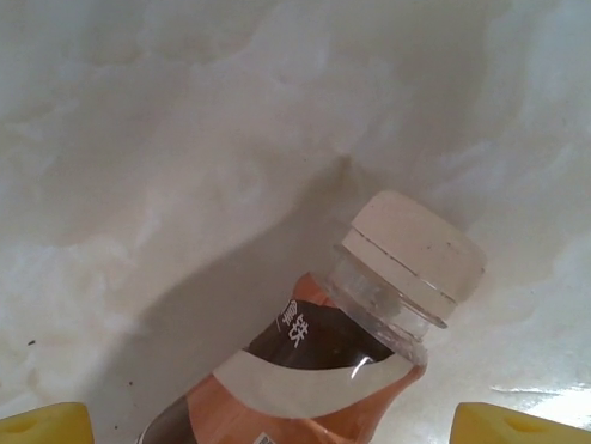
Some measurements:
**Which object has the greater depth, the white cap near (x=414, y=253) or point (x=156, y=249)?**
point (x=156, y=249)

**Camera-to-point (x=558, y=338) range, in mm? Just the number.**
129

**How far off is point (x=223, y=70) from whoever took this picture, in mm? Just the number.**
136

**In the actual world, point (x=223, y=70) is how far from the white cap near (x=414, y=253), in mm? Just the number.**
76

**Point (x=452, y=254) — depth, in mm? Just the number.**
102

